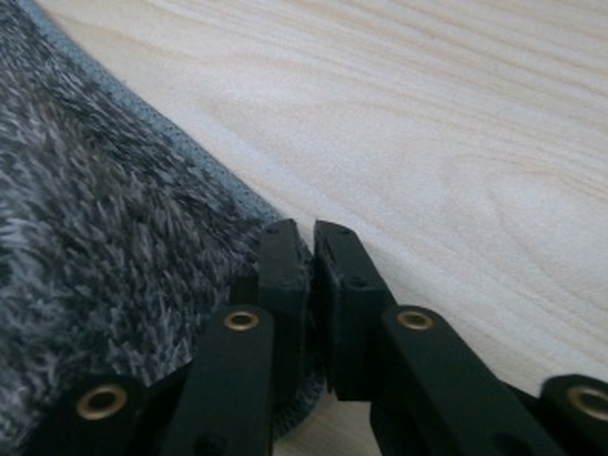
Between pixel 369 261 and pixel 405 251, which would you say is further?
pixel 405 251

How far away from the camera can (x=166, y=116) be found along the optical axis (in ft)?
0.416

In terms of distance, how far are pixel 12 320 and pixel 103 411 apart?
0.159ft

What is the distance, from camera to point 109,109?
0.391 ft

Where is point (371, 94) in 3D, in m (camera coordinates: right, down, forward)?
(0.021, -0.043, 0.135)

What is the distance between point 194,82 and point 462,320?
0.111m

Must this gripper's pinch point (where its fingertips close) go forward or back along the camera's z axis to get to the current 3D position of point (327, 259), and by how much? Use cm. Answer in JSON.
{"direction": "back", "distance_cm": 2.9}

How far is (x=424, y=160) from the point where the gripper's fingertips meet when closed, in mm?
47

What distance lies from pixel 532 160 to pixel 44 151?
136 millimetres

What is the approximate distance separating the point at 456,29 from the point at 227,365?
0.135 m

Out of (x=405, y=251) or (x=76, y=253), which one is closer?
(x=76, y=253)

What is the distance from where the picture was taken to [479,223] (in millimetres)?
120

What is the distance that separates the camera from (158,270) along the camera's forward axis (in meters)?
0.094

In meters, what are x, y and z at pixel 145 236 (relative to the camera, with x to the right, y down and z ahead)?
(-0.038, 0.002, 0.096)

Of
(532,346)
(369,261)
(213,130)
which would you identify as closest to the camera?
(369,261)

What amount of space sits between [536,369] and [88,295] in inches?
4.34

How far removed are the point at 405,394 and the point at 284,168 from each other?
0.080 metres

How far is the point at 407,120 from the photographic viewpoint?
131mm

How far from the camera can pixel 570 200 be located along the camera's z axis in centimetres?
12.2

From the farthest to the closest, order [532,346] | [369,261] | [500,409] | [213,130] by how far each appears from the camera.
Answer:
1. [213,130]
2. [532,346]
3. [369,261]
4. [500,409]

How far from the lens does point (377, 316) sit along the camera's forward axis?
75 millimetres

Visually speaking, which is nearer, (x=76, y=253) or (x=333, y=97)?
(x=76, y=253)

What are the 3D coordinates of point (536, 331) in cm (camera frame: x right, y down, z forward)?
(5.9, 2.7, 11.1)

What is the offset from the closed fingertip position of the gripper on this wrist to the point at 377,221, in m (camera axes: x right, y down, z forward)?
(0.022, -0.008, 0.008)

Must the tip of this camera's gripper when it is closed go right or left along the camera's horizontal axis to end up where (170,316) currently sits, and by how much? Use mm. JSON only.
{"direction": "left", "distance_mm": 30}

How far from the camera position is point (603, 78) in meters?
0.135

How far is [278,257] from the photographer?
0.271 ft
